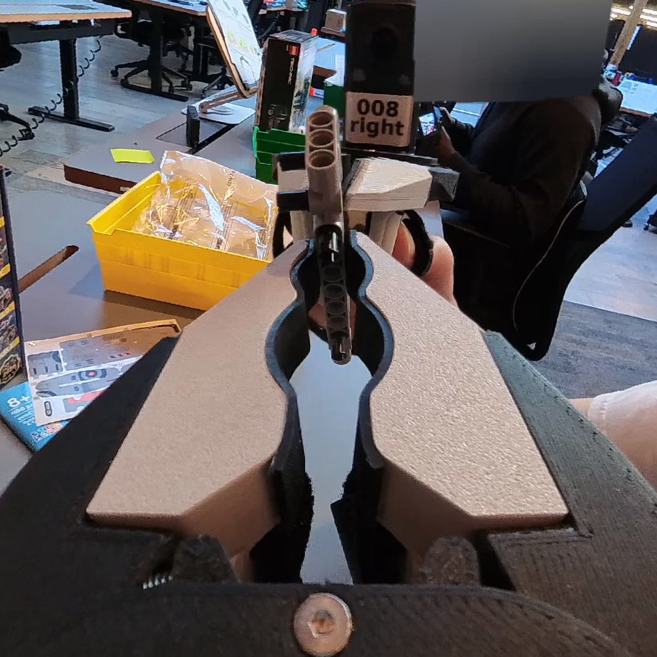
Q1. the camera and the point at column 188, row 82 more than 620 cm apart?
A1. no

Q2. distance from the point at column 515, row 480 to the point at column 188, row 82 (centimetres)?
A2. 528.0 cm

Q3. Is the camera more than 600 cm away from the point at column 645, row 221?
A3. no

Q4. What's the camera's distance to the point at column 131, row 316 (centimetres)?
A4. 62.5 cm

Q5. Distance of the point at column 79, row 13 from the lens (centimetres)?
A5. 242.7 cm

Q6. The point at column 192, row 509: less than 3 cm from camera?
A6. no

